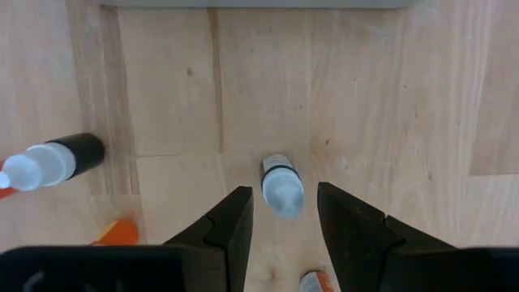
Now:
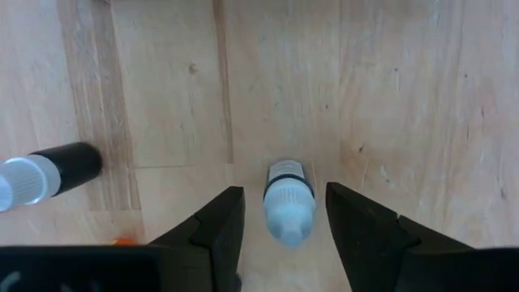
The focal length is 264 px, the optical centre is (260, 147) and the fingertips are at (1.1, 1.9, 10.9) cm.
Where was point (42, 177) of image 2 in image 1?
[63, 163]
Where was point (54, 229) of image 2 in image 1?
[56, 212]
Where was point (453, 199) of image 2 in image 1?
[395, 181]
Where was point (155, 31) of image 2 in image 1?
[158, 38]
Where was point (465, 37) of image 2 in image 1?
[405, 58]
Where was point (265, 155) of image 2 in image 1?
[251, 146]
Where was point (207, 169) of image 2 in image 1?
[200, 158]
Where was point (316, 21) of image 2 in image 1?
[293, 38]
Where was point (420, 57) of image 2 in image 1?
[372, 71]
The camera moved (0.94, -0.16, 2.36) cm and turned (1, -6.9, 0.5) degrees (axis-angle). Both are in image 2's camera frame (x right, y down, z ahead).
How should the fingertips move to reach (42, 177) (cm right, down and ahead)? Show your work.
Same point in image 1: (63, 163)
Lens distortion: small
Corrected for the turn = (63, 163) rotated by (-1, 6.9, -0.5) degrees = (109, 168)
Parallax in x = 109 - 42 = 67 px
Pixels from centre = 109 - 260 = -151 px
Depth = (focal length × move right - pixels from centre × move ahead) / parallax = (264 × 0.94 - (-151) × 2.36) / 67 = (248.16 - (-356.36)) / 67 = 604.52 / 67 = 9.0 cm
Right of the camera = (x - centre x) × depth / focal length = (42 - 260) × 9.0 / 264 = -7.4 cm
Down from the camera = (y - centre y) × depth / focal length = (177 - 147) × 9.0 / 264 = 1.0 cm
Offset = (right, down, depth) - fingertips = (-7.4, 1.0, 9.0) - (1.1, 1.9, 10.9) = (-8.5, -0.9, -1.9) cm
Would the fingertips close on that exact spot? no
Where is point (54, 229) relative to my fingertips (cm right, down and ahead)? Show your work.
Same point in image 1: (56, 212)
Lens distortion: small
Corrected for the turn = (56, 212) rotated by (-1, 6.9, -0.5) degrees = (102, 213)
Parallax in x = 102 - 54 = 48 px
Pixels from centre = 102 - 260 = -158 px
Depth = (focal length × move right - pixels from centre × move ahead) / parallax = (264 × 0.94 - (-158) × 2.36) / 48 = (248.16 - (-372.88)) / 48 = 621.04 / 48 = 12.9 cm
Right of the camera ≈ -10.2 cm
Down from the camera ≈ 4.1 cm
Offset = (right, down, depth) - fingertips = (-10.2, 4.1, 12.9) - (1.1, 1.9, 10.9) = (-11.3, 2.2, 2.0) cm
Would the fingertips close on that exact spot? no
